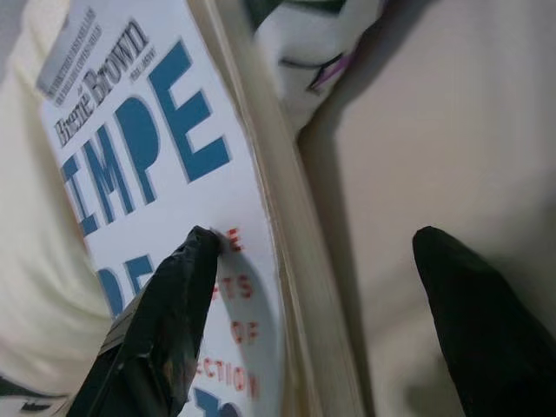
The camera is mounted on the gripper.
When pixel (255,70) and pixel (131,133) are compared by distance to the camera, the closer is pixel (255,70).
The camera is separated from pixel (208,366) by 13.3 cm.
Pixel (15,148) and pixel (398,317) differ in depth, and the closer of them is pixel (398,317).
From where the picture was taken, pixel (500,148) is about 9.6 cm away.
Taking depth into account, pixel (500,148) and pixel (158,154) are 10.7 cm apart.
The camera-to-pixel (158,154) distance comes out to 12.7 cm.
